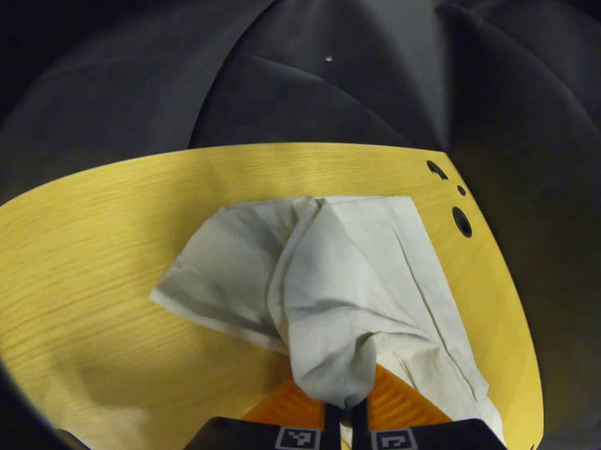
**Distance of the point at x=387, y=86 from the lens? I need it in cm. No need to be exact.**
About 38 centimeters.

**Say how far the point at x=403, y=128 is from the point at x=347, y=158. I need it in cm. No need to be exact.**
About 29 centimeters.

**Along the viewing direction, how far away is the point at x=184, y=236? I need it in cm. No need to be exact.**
About 13 centimeters.

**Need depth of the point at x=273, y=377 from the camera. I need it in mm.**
About 111 millimeters.

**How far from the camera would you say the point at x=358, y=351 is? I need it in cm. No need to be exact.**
About 12 centimeters.

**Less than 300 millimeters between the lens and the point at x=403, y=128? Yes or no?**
No.

